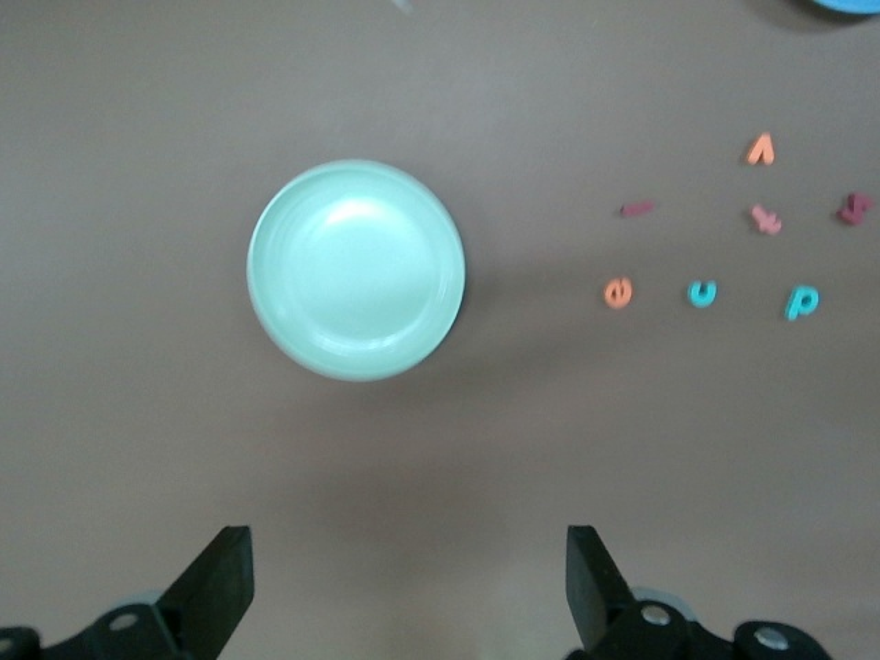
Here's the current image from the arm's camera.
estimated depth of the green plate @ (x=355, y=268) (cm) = 50.4
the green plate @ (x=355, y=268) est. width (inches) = 7.8
